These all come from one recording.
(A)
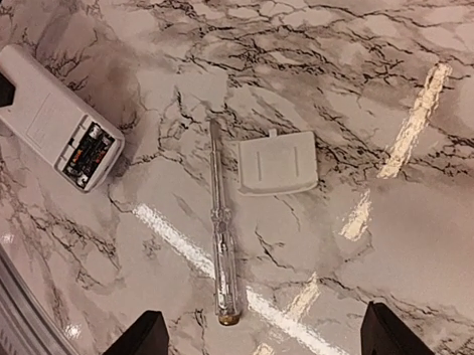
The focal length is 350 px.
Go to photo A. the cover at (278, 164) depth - 0.206 meters
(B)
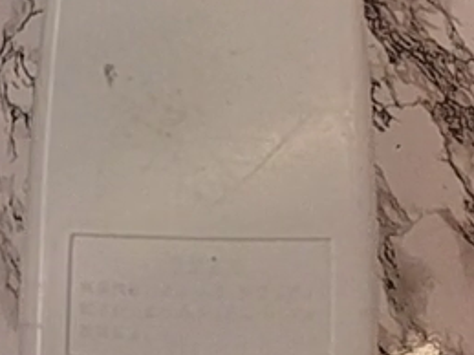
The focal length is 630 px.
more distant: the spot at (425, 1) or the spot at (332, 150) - the spot at (425, 1)
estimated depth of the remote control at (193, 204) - 0.091 meters
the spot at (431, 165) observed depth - 0.299 meters
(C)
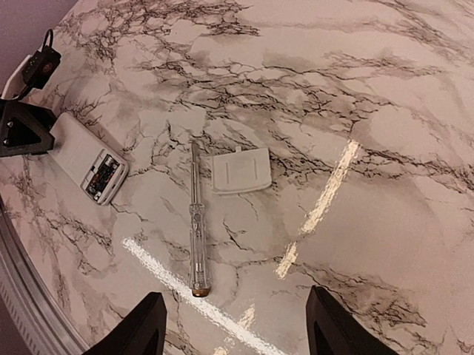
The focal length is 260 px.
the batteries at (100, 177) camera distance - 0.233 meters
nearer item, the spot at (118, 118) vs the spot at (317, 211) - the spot at (317, 211)
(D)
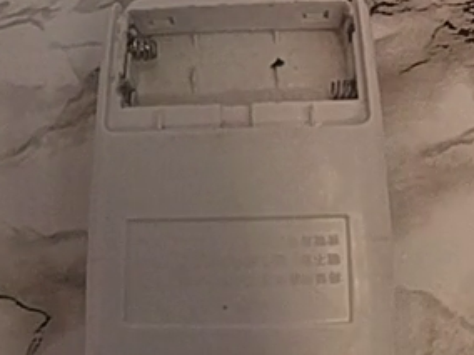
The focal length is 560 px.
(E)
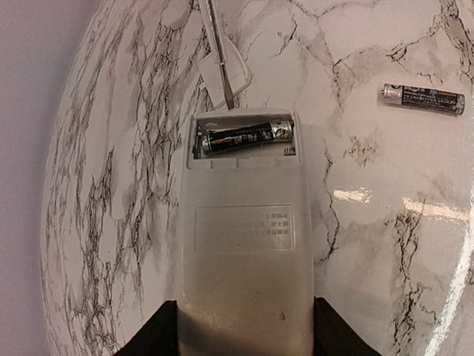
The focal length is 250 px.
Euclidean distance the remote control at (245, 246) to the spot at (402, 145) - 0.088 meters
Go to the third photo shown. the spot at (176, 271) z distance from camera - 0.200 meters
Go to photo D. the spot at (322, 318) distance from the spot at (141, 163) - 0.041 meters
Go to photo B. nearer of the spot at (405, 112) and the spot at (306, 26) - the spot at (306, 26)
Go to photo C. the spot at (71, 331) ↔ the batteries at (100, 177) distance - 0.185 meters
